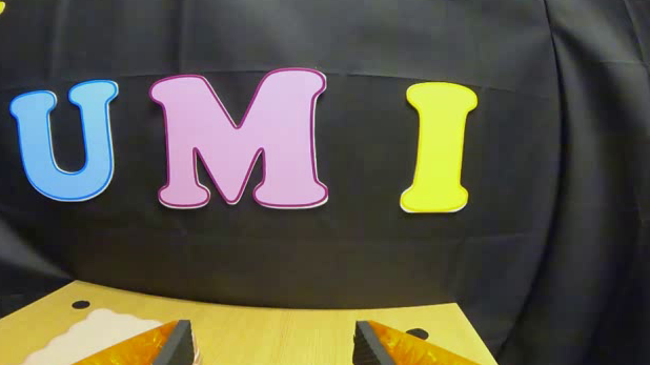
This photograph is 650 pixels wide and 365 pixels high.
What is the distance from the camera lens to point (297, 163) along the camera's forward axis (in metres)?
0.67

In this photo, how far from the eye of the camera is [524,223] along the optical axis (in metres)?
0.74

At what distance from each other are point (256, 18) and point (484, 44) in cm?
52.4

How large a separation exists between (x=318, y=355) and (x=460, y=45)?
0.81 meters

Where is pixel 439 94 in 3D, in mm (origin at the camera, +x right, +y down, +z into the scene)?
(248, -207, 667)

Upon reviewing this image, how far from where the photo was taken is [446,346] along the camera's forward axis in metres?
0.62

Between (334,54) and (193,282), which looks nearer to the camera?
(334,54)

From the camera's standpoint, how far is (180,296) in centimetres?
77.4

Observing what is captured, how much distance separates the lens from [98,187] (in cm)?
64.3

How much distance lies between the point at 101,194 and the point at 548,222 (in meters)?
1.11

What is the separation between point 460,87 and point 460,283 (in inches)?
20.39

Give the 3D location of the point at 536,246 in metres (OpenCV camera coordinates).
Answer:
(0.568, 0.187, 0.751)

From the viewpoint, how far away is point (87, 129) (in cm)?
60.5

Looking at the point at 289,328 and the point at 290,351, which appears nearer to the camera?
the point at 290,351

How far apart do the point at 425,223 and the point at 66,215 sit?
0.86 metres

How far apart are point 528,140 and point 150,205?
0.89m

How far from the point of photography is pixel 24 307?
579 mm

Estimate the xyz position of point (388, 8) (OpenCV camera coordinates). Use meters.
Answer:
(0.157, -0.427, 0.648)

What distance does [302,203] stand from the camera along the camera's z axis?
68.7 centimetres

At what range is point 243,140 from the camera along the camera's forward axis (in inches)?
25.57
